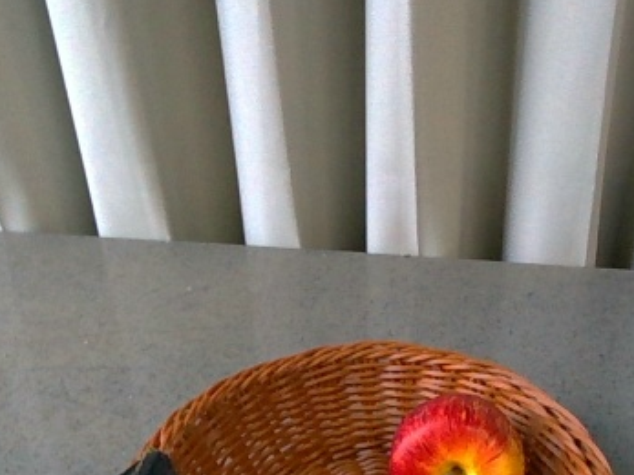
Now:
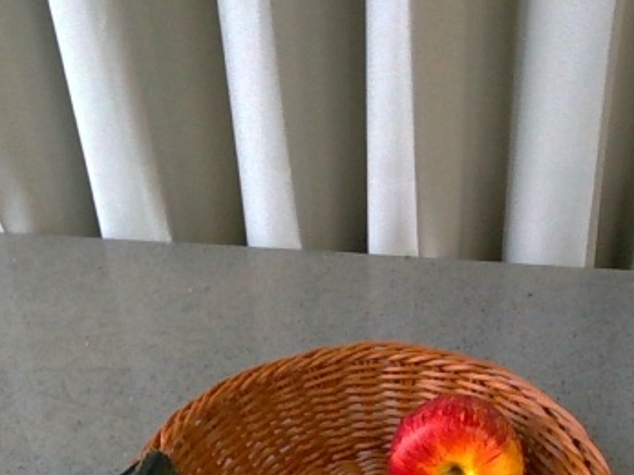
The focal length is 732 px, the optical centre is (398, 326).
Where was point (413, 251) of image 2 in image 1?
[413, 250]
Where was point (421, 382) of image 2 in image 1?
[421, 382]
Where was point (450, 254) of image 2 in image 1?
[450, 254]
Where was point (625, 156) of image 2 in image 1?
[626, 155]
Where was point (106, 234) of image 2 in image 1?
[104, 233]
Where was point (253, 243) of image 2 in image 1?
[251, 242]
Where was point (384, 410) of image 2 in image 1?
[385, 409]
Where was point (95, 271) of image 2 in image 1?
[94, 269]
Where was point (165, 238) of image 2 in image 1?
[164, 237]
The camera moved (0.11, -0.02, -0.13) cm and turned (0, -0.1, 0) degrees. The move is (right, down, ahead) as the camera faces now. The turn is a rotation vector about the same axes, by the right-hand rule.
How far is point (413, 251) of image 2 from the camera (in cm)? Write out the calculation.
In image 1: (413, 250)
Lens distortion: small
With the camera's turn undone = (413, 250) rotated by (0, 0.1, 0) degrees = (414, 250)
Parallax in x = 414 − 413 = 1 px, too small to triangulate
Estimated depth ≈ 68.8 cm
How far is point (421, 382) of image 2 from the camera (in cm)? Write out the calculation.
In image 1: (421, 382)
Lens distortion: small
With the camera's turn undone = (421, 382) rotated by (0, 0.1, 0) degrees = (422, 382)
Parallax in x = 422 − 421 = 1 px, too small to triangulate
Estimated depth ≈ 43.4 cm
